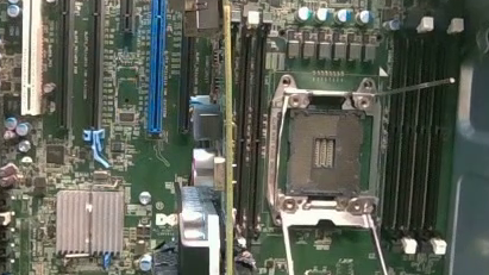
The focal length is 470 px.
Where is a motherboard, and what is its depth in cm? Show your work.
Position in the image: (342, 20)
Edge pixels: (5, 112), (453, 116)
Size in pixels = sqrt((453 - 5)**2 + (116 - 112)**2) = 448 px
Real size ~ 30.6 cm
Distance = focal length * real size / size in pixels = 470 * 30.6 / 448 = 32.1 cm
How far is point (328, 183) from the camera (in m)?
0.321
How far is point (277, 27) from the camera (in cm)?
31.5
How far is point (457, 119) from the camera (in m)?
0.321
